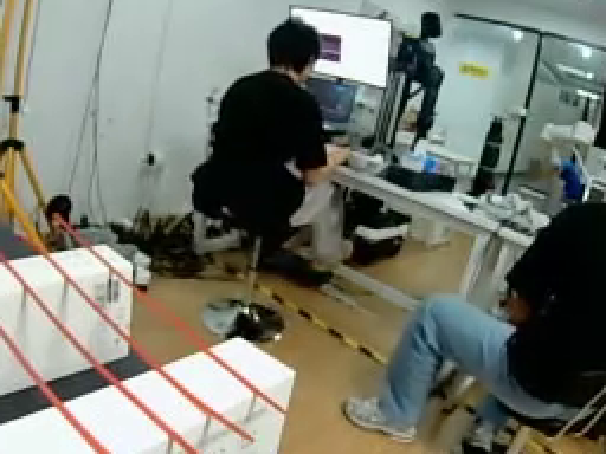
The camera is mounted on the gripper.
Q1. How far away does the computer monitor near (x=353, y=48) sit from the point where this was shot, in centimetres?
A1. 236.0

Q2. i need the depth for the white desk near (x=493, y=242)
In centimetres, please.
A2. 167.6

